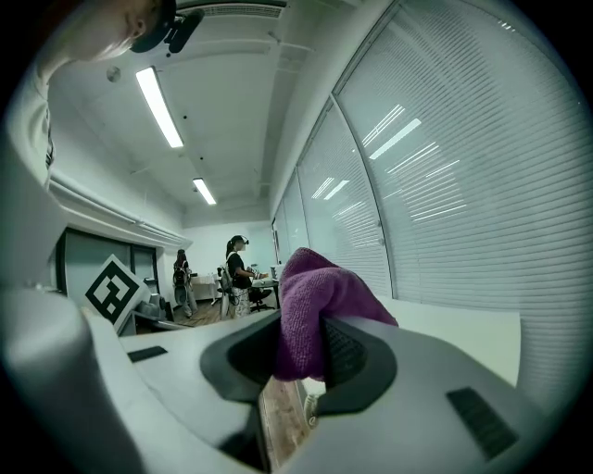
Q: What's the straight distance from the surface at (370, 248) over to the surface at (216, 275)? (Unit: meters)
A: Around 4.503 m, point to point.
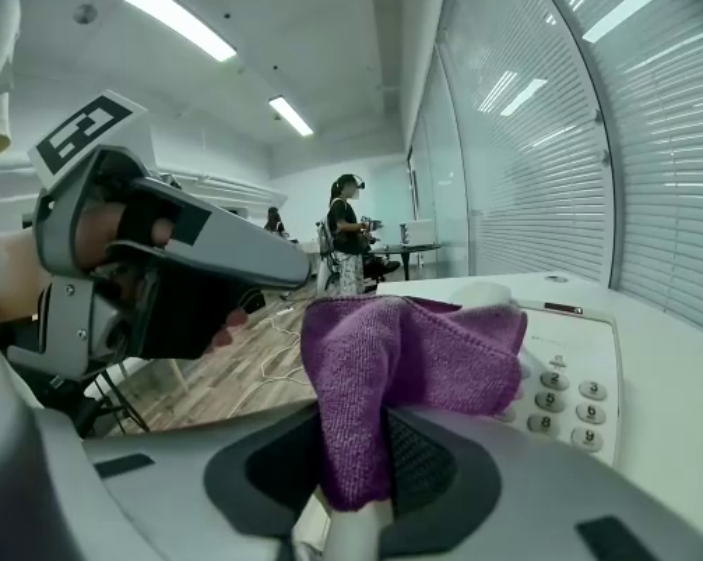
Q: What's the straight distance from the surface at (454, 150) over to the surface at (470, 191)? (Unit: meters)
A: Around 0.420 m, point to point.
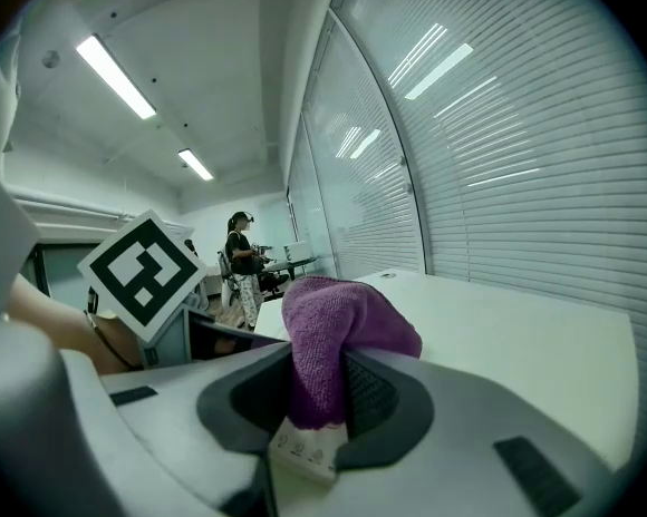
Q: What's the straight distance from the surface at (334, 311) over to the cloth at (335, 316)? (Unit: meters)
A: Around 0.003 m, point to point.
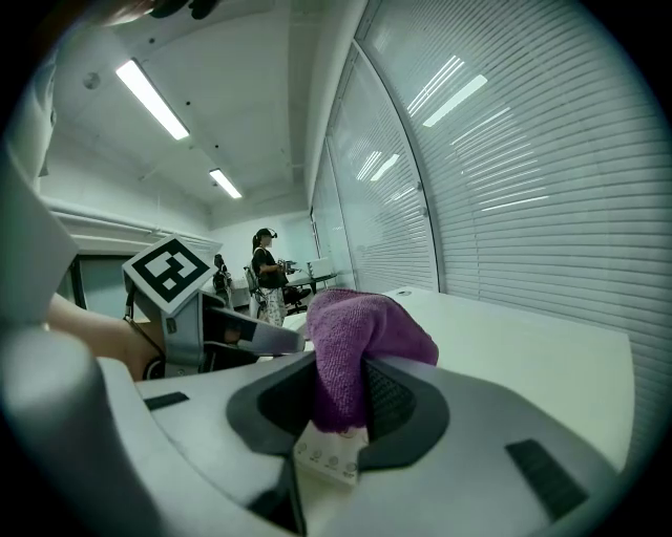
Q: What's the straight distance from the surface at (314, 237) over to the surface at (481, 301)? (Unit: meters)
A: Around 4.626 m, point to point.
